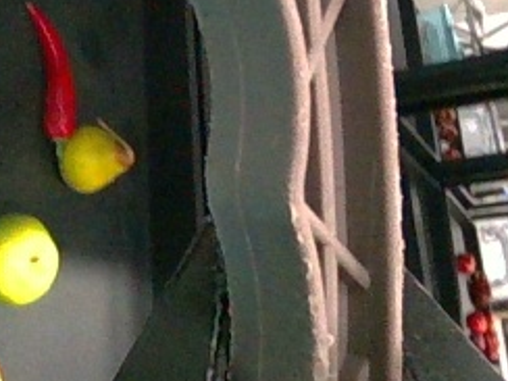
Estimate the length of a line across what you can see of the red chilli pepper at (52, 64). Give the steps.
Physical span: about 13.5 cm
Opposite edges: (46, 17), (64, 139)
Apparent span = sqrt((64 - 46)^2 + (139 - 17)^2) = 123 px
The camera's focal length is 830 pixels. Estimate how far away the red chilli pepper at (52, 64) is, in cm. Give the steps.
Distance = focal length * physical span / apparent span = 830 * 13.5 / 123 = 91.1 cm
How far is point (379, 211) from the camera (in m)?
0.07
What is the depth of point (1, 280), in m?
0.69
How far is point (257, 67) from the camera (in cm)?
7.0
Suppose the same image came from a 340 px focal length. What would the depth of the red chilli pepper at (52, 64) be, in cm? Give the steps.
Distance = focal length * physical span / apparent span = 340 * 13.5 / 123 = 37.3 cm
